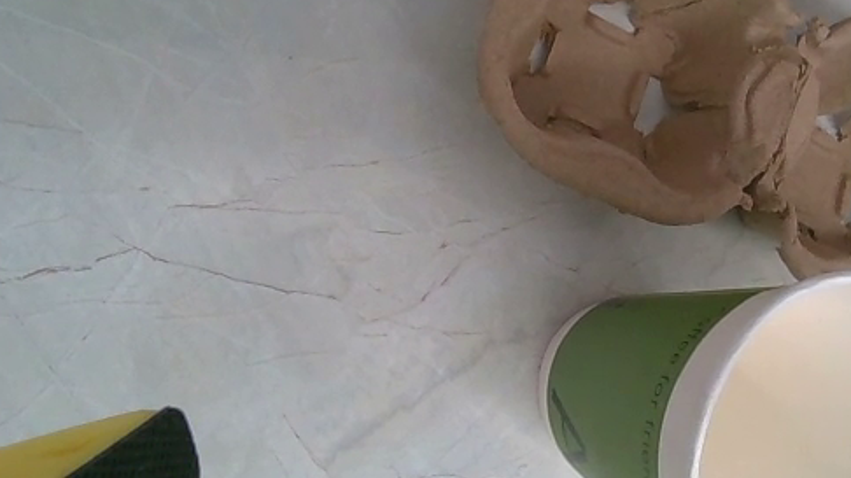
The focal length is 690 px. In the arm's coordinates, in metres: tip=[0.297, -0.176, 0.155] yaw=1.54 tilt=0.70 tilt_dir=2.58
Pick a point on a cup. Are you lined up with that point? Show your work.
Cup: pixel (715, 412)
Going straight down, the gripper lands at: (357, 351)
Error right in the image ≈ 0.051 m
Error up in the image ≈ -0.003 m
Image right, in the arm's axes = (cos(yaw), sin(yaw)) = (cos(1.54), sin(1.54)) = (0.031, 1.000)
Image up, in the arm's axes = (-sin(yaw), cos(yaw)) = (-1.000, 0.031)
Move = error right × image right + error up × image up = 0.051 × (0.031, 1.000) + (-0.003) × (-1.000, 0.031) = (0.005, 0.051) m
Target = tip + move = (0.297, -0.176) + (0.005, 0.051) = (0.302, -0.125) m
Distance to move = √(0.005² + 0.051²) = 0.051 m
Lined up (within 0.02 m)? 0.051 ≥ 0.02, so no
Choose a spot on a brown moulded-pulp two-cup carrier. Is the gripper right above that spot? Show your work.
Brown moulded-pulp two-cup carrier: pixel (776, 130)
Going straight down, the gripper lands at: (357, 351)
Error right in the image ≈ 0.126 m
Error up in the image ≈ 0.072 m
Image right, in the arm's axes = (cos(yaw), sin(yaw)) = (cos(1.54), sin(1.54)) = (0.031, 1.000)
Image up, in the arm's axes = (-sin(yaw), cos(yaw)) = (-1.000, 0.031)
Move = error right × image right + error up × image up = 0.126 × (0.031, 1.000) + 0.072 × (-1.000, 0.031) = (-0.068, 0.128) m
Target = tip + move = (0.297, -0.176) + (-0.068, 0.128) = (0.229, -0.048) m
Distance to move = √((-0.068)² + 0.128²) = 0.145 m
Lined up (within 0.02 m)? 0.145 ≥ 0.02, so no
